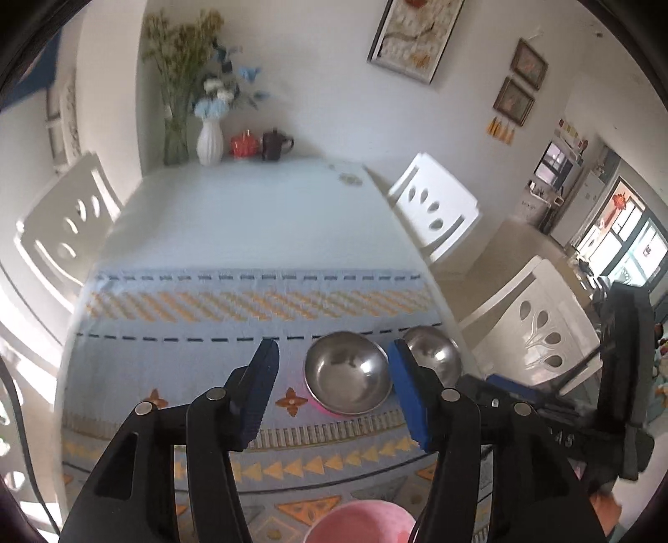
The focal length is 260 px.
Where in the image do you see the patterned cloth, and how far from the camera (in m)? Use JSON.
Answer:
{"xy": [251, 301], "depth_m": 0.420}

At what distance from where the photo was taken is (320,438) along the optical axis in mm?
299

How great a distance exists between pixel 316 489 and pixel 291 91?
0.988m

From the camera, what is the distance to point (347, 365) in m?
0.344

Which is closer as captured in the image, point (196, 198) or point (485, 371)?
point (196, 198)

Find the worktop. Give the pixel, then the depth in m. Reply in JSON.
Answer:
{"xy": [259, 209], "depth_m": 0.597}

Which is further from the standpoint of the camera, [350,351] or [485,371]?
[485,371]

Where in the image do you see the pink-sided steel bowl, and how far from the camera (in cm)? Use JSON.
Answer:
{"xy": [347, 378], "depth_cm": 34.0}

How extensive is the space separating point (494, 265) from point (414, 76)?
6.781ft

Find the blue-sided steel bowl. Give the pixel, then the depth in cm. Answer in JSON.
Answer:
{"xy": [432, 355], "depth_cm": 38.2}

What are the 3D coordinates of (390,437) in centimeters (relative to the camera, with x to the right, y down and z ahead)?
(8.6, 23.1, 31.6)

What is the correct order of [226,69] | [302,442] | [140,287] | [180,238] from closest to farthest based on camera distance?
[302,442], [140,287], [180,238], [226,69]

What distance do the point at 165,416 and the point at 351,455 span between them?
0.308m

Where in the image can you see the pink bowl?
(361, 522)

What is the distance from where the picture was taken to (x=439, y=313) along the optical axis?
503 millimetres

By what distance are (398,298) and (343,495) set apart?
0.373 meters

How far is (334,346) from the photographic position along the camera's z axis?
338 mm

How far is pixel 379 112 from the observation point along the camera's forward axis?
794 mm

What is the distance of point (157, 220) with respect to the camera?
1.617 feet

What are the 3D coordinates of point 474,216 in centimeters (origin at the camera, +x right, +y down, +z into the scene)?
(37.3, -16.2, 58.4)

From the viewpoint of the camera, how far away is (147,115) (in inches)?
19.61

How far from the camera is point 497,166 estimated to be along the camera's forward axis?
1052 millimetres
